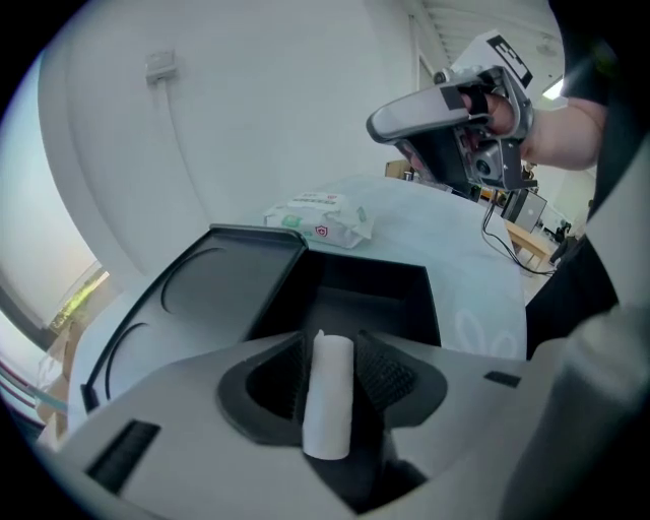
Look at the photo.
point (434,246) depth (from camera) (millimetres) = 241
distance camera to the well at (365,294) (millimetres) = 175
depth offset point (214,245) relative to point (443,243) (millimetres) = -91
